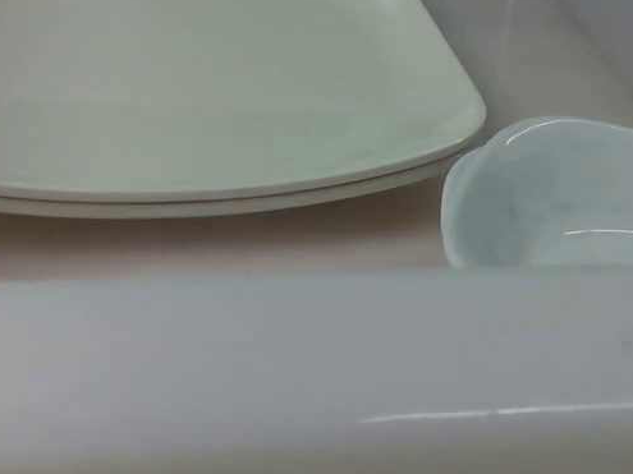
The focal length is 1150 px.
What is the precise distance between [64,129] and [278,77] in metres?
0.09

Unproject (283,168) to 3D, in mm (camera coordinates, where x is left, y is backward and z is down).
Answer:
(12, -412, -25)

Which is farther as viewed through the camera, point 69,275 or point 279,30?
point 279,30

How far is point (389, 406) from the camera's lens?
0.459 feet

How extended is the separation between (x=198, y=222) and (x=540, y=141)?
11.9cm

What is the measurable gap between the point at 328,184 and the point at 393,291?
23.4 centimetres

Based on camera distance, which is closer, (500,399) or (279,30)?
(500,399)

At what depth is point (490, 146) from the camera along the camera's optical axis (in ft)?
1.23

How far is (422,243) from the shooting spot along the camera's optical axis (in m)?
0.40

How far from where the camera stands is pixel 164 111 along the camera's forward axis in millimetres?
443

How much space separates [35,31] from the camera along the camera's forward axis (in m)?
0.48

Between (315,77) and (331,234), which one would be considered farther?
(315,77)

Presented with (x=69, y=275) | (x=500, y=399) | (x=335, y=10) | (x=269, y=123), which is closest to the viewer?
(x=500, y=399)

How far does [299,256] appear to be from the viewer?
0.39 meters

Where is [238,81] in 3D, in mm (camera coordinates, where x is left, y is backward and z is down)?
(32, -468, -64)

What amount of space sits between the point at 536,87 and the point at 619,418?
37.9 centimetres

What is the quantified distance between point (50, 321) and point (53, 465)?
2.0 centimetres

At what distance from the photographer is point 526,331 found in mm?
149

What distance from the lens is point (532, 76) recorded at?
513mm

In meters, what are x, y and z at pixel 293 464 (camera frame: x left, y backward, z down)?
(0.003, -0.139, 0.027)

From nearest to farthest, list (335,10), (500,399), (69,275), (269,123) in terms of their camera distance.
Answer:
(500,399)
(69,275)
(269,123)
(335,10)

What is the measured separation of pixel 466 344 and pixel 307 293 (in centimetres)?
2.2

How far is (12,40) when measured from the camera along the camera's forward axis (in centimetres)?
47.5
